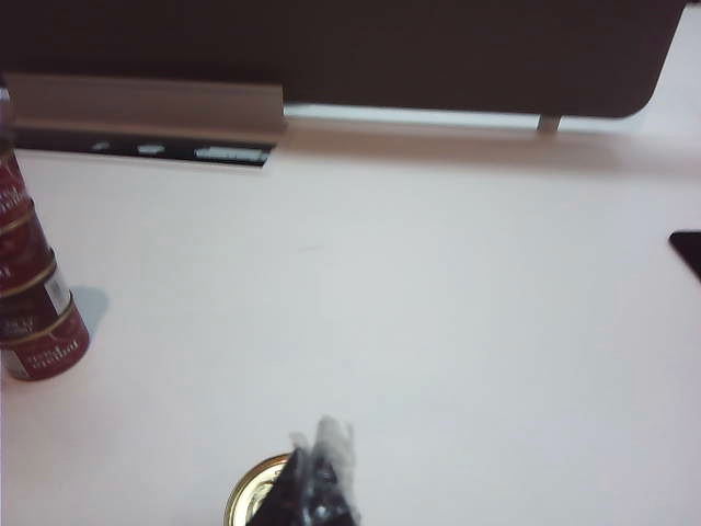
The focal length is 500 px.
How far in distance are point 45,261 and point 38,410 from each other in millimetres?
91

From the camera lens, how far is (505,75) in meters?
0.567

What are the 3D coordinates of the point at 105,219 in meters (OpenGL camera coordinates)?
(-0.235, 0.039, -0.468)

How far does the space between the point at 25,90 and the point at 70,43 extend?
0.085 meters

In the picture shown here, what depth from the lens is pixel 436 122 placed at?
0.641 meters

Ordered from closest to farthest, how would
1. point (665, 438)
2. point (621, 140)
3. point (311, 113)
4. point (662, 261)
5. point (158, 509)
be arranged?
point (158, 509)
point (665, 438)
point (662, 261)
point (621, 140)
point (311, 113)

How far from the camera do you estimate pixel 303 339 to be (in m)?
0.348

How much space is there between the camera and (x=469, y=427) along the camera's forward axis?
0.293 meters

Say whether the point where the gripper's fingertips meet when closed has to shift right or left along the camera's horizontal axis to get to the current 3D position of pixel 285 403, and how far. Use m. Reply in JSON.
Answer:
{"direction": "left", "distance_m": 0.035}

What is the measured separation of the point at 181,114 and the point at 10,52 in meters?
0.253

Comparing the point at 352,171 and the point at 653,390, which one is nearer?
the point at 653,390

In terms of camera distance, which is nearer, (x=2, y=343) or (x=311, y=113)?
(x=2, y=343)

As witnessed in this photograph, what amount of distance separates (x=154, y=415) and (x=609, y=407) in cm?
27.4

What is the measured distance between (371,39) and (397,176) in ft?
0.548

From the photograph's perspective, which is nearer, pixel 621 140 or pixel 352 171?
pixel 352 171

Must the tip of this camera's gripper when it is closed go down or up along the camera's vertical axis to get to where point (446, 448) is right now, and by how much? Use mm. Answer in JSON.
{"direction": "down", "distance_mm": 68}

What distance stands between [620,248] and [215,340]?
34.1 cm

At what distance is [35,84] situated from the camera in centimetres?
62.9

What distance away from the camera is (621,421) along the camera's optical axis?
0.296 m

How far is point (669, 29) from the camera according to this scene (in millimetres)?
512

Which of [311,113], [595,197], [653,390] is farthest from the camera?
[311,113]

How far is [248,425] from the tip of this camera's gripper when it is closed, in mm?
214

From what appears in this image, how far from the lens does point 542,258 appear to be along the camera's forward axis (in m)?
0.418

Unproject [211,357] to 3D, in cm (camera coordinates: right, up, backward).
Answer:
(-9.7, -6.5, -33.6)

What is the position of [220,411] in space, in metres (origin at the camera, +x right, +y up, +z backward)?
(-0.082, -0.091, -0.302)

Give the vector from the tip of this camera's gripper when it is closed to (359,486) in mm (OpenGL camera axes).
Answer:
(11, -82, -170)

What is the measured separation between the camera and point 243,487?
8.98 inches
